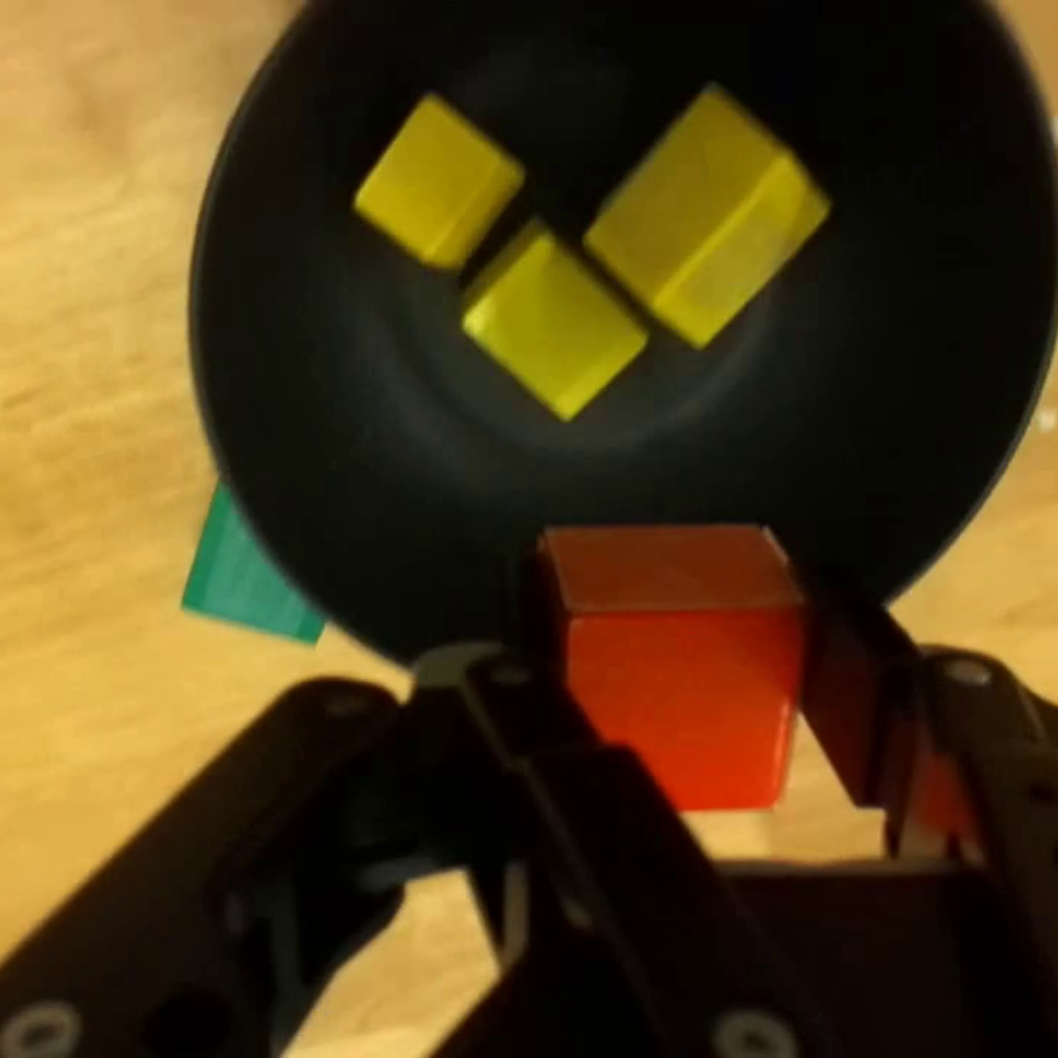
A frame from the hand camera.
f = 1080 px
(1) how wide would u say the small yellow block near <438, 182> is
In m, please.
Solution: Around 0.028 m across.
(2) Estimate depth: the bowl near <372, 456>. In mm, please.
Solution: The bowl near <372, 456> sits about 268 mm away.
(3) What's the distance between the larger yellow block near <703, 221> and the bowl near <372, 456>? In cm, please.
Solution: Roughly 9.7 cm in a straight line.
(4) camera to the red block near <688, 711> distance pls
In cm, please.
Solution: Its depth is about 15.3 cm.
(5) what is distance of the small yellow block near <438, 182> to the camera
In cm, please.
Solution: Depth: 22.9 cm.
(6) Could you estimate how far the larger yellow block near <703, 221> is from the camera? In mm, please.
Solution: Roughly 227 mm from the viewpoint.
